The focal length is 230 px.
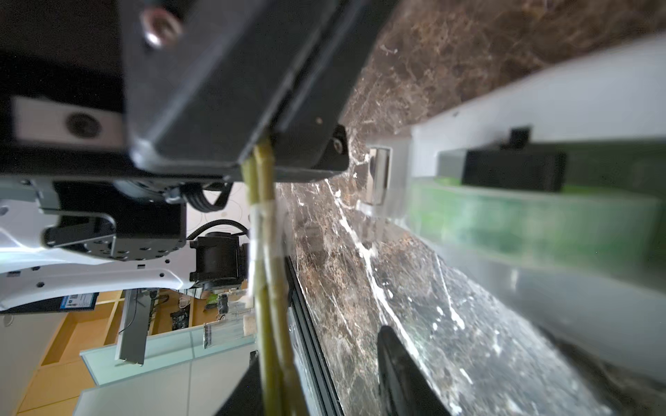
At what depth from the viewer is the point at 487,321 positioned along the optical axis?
108 millimetres

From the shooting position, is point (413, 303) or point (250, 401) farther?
point (413, 303)

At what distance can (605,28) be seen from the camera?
2.88 inches

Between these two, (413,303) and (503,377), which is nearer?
(503,377)

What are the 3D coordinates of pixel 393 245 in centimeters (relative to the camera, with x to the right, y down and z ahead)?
(4.4, 2.6, 16.5)

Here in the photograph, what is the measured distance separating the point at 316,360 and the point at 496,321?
10.04 inches

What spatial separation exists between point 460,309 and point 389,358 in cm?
6.5

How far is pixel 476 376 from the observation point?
0.374ft

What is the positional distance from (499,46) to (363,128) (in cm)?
10.5

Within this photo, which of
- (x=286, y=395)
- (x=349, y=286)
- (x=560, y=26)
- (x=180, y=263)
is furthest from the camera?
(x=180, y=263)

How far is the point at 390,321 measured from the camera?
17.0 centimetres

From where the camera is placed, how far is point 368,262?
7.59 inches

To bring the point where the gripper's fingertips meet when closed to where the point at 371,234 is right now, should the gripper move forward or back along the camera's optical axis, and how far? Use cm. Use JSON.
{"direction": "forward", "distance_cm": 9.4}

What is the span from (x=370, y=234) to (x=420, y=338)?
0.245ft

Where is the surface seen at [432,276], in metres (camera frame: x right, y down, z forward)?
(0.058, 0.038, 0.136)

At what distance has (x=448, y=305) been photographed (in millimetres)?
127

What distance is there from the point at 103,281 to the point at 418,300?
0.333 m

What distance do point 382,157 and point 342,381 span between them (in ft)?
0.757

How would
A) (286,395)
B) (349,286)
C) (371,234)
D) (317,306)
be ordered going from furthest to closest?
(317,306)
(349,286)
(371,234)
(286,395)

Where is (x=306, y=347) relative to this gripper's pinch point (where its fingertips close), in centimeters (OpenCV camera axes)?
(-3.7, 13.8, 23.9)

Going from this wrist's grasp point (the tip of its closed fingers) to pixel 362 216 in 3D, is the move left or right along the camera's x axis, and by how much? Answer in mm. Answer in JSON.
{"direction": "right", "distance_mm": 26}

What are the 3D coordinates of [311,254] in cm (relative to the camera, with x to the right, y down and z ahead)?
(-2.7, 5.9, 31.2)

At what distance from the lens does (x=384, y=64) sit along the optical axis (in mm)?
168

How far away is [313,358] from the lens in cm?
30.8

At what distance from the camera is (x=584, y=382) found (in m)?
0.080

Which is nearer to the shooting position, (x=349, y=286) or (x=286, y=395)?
(x=286, y=395)

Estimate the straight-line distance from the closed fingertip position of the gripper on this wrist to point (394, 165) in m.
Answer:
0.079
